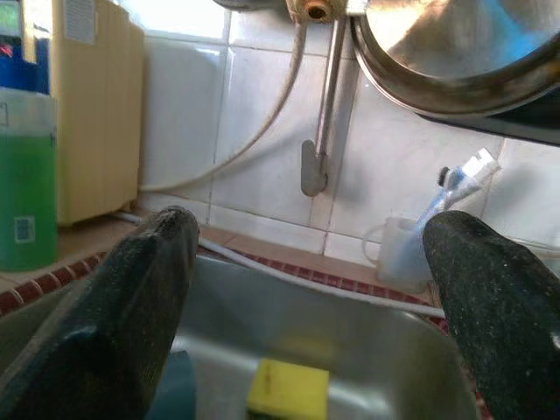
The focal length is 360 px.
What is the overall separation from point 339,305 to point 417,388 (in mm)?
118

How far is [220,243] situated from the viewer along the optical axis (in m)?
0.50

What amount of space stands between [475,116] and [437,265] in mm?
364

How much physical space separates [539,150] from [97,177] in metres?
0.55

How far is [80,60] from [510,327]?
1.511 feet

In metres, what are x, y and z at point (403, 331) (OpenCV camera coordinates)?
(0.142, 0.143, 0.399)

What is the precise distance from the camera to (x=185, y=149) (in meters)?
0.54

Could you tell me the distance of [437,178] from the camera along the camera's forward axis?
0.46 meters

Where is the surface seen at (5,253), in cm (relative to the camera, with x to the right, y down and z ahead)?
(-25.7, 4.5, 33.0)

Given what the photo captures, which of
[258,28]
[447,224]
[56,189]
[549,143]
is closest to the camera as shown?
[447,224]

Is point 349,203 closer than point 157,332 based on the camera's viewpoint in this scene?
No

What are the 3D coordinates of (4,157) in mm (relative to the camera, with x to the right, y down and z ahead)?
(-242, -43, 310)

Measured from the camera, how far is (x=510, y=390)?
0.213 ft

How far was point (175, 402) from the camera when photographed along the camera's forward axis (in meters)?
0.34

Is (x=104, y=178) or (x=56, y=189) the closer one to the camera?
(x=56, y=189)

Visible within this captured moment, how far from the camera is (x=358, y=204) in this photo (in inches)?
19.26

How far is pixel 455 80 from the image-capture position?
0.36 meters

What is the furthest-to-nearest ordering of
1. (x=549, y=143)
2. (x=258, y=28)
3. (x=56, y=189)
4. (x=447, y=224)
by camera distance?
(x=258, y=28) → (x=549, y=143) → (x=56, y=189) → (x=447, y=224)

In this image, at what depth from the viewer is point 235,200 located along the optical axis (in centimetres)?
53.8

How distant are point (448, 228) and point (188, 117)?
0.50 m

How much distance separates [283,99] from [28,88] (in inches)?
10.02

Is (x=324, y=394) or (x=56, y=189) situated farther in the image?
(x=324, y=394)

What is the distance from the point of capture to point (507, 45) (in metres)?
0.34
